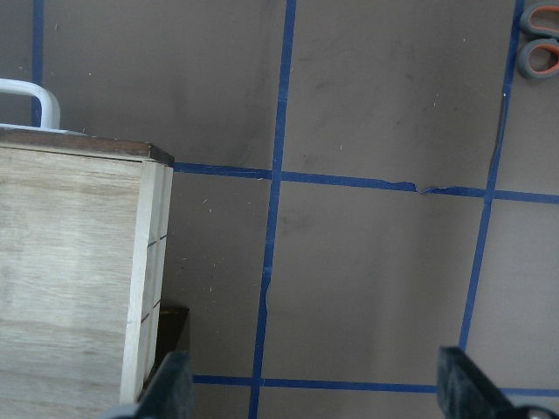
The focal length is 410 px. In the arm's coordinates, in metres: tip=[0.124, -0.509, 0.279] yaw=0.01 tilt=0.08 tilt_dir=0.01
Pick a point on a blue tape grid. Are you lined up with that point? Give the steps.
Blue tape grid: at (33, 117)
Spot straight below the gripper: (274, 237)
Gap right in the picture ~ -0.237 m
Gap up in the picture ~ 0.132 m
Picture right, in the arm's axes = (cos(yaw), sin(yaw)) = (cos(0.01), sin(0.01)) = (1.000, 0.010)
Picture up, in the arm's axes = (-sin(yaw), cos(yaw)) = (-0.010, 1.000)
Move = gap right * picture right + gap up * picture up = -0.237 * (1.000, 0.010) + 0.132 * (-0.010, 1.000) = (-0.238, 0.130) m
Target = tip + move = (0.124, -0.509) + (-0.238, 0.130) = (-0.114, -0.379) m
Distance to move = sqrt((-0.238)**2 + 0.130**2) = 0.271 m
Lined up (within 0.02 m)? 0.271 >= 0.02, so no
